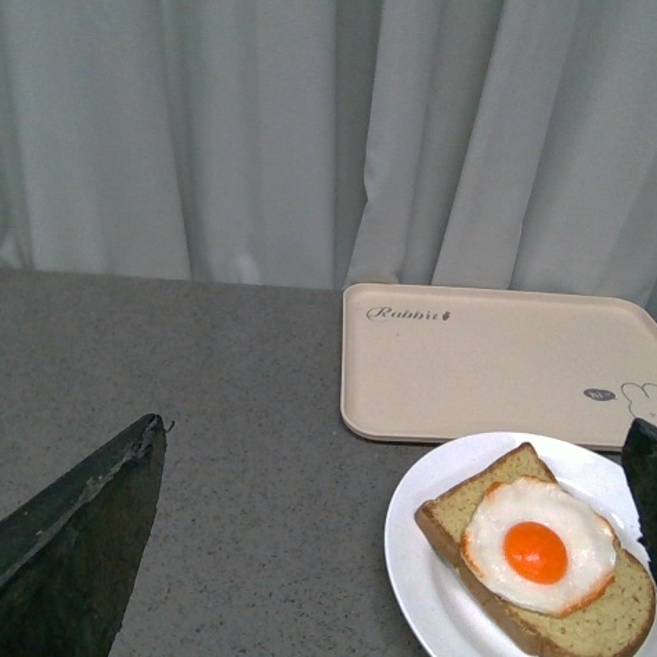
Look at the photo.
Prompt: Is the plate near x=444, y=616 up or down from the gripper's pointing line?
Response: down

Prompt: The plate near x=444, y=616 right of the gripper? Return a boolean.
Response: True

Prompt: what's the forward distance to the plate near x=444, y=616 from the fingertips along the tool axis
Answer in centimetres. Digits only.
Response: 12.6

